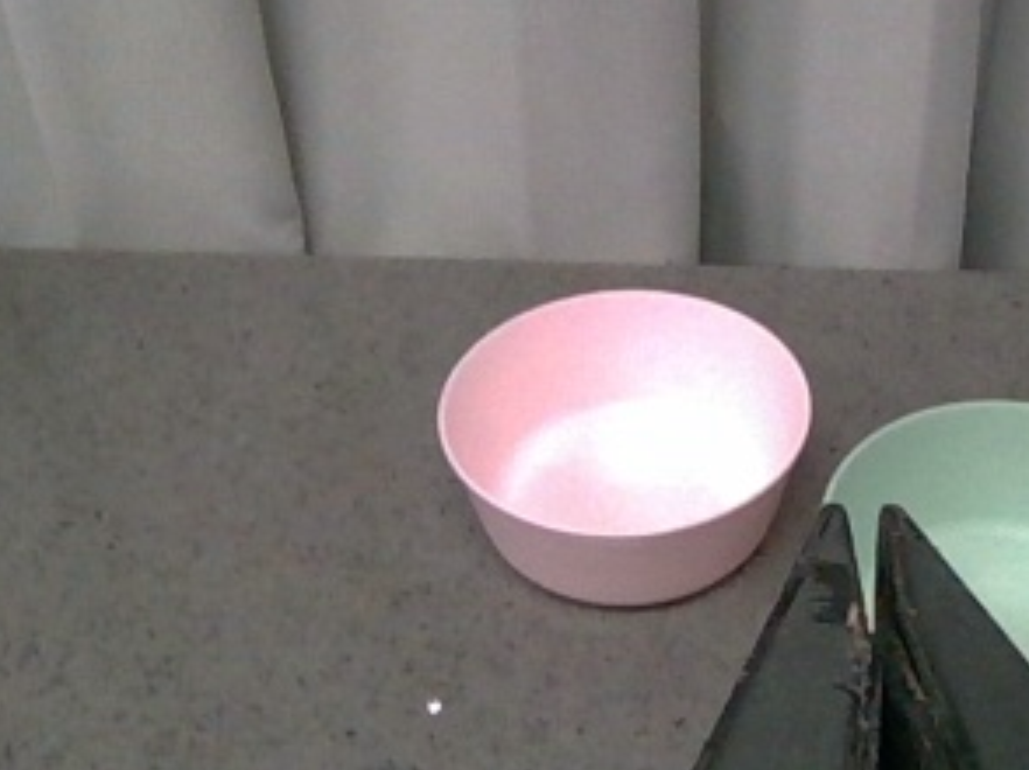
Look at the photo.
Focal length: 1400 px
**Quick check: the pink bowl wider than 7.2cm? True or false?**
True.

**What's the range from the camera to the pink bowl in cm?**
Approximately 49.7cm.

